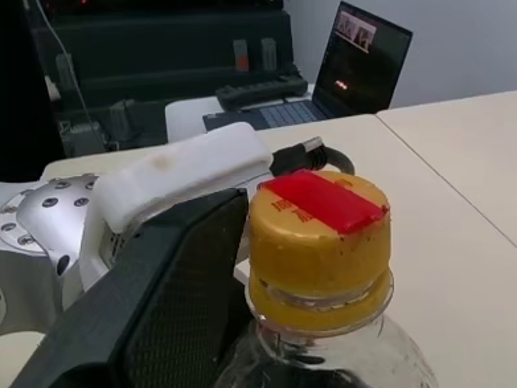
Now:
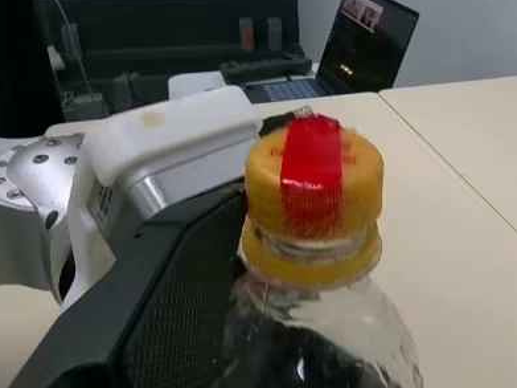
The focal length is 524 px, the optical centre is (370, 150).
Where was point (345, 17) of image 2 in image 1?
[339, 38]
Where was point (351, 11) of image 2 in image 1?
[344, 32]
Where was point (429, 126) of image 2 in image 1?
[428, 146]
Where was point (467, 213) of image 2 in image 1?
[471, 234]
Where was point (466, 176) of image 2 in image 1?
[467, 196]
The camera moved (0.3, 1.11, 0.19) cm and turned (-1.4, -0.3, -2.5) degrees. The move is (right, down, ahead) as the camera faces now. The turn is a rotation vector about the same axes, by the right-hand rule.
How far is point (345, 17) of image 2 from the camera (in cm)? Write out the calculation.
In image 1: (339, 38)
Lens distortion: small
With the camera's turn undone = (339, 38) rotated by (1.4, 0.3, 2.5) degrees = (347, 23)
Shift in y = 23 - 17 = 6 px, too small to triangulate
Estimated depth ≈ 113.6 cm
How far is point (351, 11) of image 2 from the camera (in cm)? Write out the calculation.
In image 1: (344, 32)
Lens distortion: small
With the camera's turn undone = (344, 32) rotated by (1.4, 0.3, 2.5) degrees = (352, 18)
Shift in y = 18 - 11 = 7 px, too small to triangulate
Estimated depth ≈ 112.5 cm
